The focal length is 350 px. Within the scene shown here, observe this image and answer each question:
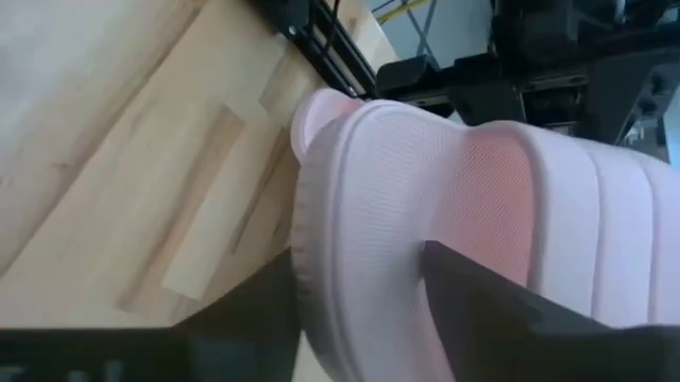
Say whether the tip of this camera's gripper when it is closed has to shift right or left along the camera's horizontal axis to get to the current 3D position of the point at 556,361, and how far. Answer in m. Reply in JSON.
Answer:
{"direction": "right", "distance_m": 0.023}

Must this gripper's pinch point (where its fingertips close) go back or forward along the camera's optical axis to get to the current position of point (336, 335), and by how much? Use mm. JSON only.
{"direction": "back", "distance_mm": 22}

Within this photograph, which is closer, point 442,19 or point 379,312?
point 379,312

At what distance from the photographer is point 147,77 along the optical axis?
28.6 cm

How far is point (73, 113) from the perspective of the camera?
246 mm

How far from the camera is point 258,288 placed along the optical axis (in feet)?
0.24

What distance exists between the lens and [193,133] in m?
0.32

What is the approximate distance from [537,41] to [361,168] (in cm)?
12.4

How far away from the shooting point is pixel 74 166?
0.802ft

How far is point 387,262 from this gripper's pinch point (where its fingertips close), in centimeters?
1.2

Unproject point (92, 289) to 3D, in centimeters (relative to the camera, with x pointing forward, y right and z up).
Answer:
(24.9, -17.9, -6.9)

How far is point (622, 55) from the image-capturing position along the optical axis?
5.54 inches

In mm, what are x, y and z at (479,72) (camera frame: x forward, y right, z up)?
(175, 71, 62)

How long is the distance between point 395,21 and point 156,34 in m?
2.47

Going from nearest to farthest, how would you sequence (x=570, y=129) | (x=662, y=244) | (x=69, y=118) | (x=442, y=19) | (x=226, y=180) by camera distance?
1. (x=662, y=244)
2. (x=570, y=129)
3. (x=69, y=118)
4. (x=226, y=180)
5. (x=442, y=19)

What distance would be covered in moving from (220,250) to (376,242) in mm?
268

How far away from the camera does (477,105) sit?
0.581ft

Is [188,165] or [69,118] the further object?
[188,165]

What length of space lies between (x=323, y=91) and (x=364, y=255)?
28.1 cm

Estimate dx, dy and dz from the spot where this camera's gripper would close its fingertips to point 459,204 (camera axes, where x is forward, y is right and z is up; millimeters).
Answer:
(7, 30, 15)

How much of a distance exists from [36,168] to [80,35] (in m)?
0.10

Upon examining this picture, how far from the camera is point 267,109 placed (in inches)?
15.08

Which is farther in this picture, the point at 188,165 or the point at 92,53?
the point at 188,165

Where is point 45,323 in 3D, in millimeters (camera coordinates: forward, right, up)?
(227, -195, -86)

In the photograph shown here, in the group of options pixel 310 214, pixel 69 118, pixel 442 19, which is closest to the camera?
pixel 310 214

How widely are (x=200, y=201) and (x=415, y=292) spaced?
0.26 m

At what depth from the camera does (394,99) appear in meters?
0.21
